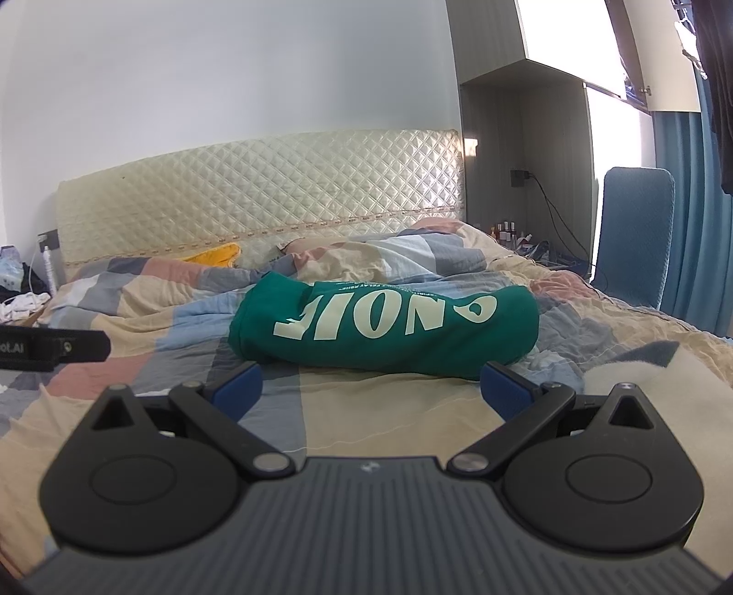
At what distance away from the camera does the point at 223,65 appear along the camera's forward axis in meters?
1.123

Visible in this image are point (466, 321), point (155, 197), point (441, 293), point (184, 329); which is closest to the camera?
point (466, 321)

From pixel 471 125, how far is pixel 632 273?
3.172ft

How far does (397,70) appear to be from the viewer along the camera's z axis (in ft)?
4.370

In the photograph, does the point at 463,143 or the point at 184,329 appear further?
the point at 463,143

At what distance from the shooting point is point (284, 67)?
120.4 centimetres

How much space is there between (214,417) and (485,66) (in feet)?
4.958

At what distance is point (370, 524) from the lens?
4.2 centimetres

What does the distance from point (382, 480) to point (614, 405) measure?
0.062 metres

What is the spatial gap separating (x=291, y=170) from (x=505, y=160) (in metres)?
1.026

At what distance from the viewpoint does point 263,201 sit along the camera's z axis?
47.09 inches

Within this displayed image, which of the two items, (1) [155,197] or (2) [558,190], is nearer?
(1) [155,197]

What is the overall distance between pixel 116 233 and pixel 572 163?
1930mm

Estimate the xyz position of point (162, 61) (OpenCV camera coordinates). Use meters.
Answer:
(-0.918, -0.966, 1.026)

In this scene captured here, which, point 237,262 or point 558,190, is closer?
point 237,262

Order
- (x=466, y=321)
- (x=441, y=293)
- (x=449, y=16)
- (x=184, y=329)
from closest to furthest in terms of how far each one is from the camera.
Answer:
1. (x=466, y=321)
2. (x=184, y=329)
3. (x=441, y=293)
4. (x=449, y=16)

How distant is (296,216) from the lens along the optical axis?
1.244 m

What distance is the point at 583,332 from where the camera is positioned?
521mm

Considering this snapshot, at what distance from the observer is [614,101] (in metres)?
1.125

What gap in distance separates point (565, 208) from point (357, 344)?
133.1 cm

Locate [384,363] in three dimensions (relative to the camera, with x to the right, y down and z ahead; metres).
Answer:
(0.016, 0.115, 0.480)

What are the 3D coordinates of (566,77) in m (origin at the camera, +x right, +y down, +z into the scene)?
(0.802, -0.858, 1.050)

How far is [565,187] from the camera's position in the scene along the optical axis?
1330mm
